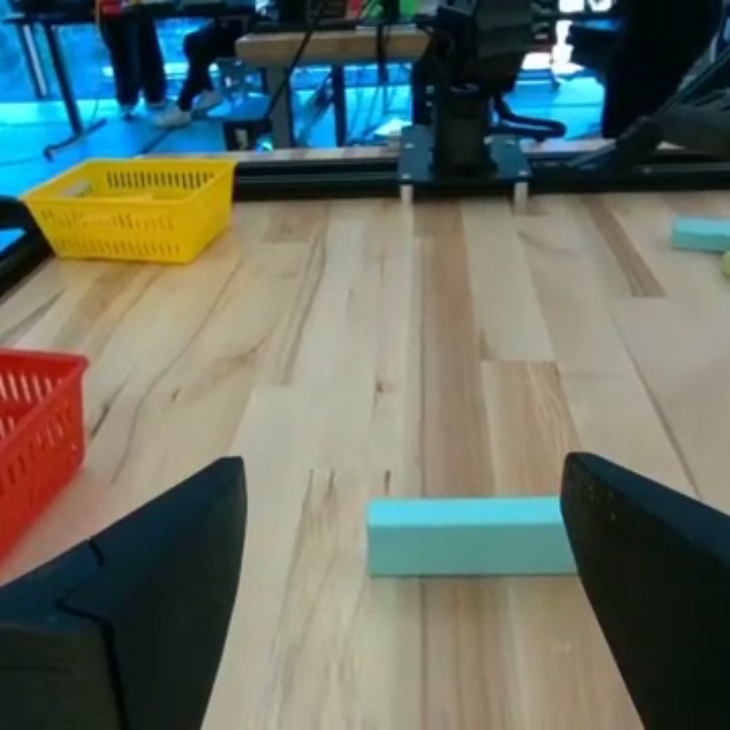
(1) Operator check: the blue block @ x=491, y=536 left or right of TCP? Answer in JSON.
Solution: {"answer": "right"}
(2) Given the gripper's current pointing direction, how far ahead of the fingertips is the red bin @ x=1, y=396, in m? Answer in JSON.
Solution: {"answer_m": 0.210}
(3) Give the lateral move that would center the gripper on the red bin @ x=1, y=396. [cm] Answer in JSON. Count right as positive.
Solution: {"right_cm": -18.5}
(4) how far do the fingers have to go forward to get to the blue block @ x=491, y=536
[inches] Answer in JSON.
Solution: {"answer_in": 4.7}
